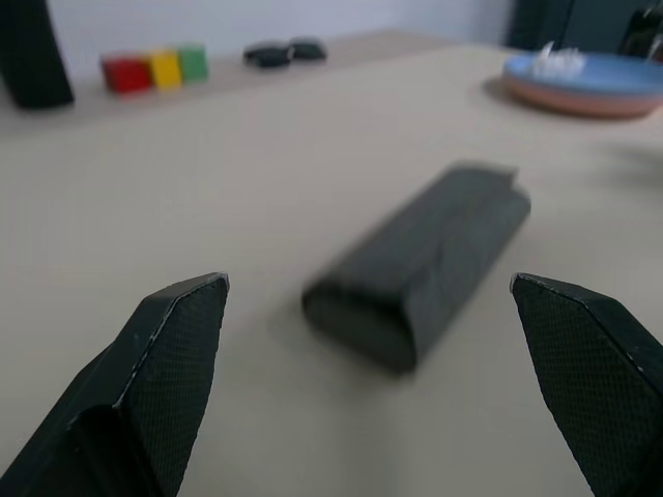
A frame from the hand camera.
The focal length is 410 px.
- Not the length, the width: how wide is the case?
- 57 mm
